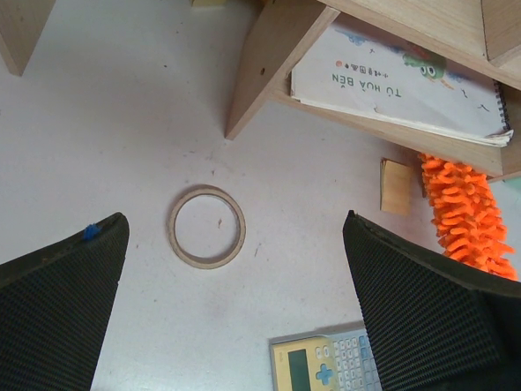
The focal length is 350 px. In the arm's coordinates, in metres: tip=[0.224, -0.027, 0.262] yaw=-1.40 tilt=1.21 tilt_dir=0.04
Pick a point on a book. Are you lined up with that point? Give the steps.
Book: at (360, 71)
Going straight down, the gripper lands at: (160, 262)
Error right in the image ≈ 0.177 m
Error up in the image ≈ 0.192 m
Image right, in the arm's axes = (cos(yaw), sin(yaw)) = (cos(-1.40), sin(-1.40)) = (0.170, -0.985)
Image up, in the arm's axes = (-sin(yaw), cos(yaw)) = (0.985, 0.170)
Move = error right × image right + error up × image up = 0.177 × (0.170, -0.985) + 0.192 × (0.985, 0.170) = (0.219, -0.142) m
Target = tip + move = (0.224, -0.027) + (0.219, -0.142) = (0.443, -0.169) m
Distance to move = √(0.219² + (-0.142)²) = 0.261 m
Lined up (within 0.02 m)? 0.261 ≥ 0.02, so no
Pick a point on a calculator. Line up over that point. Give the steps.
Calculator: at (331, 362)
Going straight down, the gripper lands at: (160, 262)
Error right in the image ≈ 0.199 m
Error up in the image ≈ -0.107 m
Image right, in the arm's axes = (cos(yaw), sin(yaw)) = (cos(-1.40), sin(-1.40)) = (0.170, -0.985)
Image up, in the arm's axes = (-sin(yaw), cos(yaw)) = (0.985, 0.170)
Move = error right × image right + error up × image up = 0.199 × (0.170, -0.985) + (-0.107) × (0.985, 0.170) = (-0.072, -0.214) m
Target = tip + move = (0.224, -0.027) + (-0.072, -0.214) = (0.152, -0.241) m
Distance to move = √((-0.072)² + (-0.214)²) = 0.226 m
Lined up before the move (within 0.02 m)? 0.226 ≥ 0.02, so no
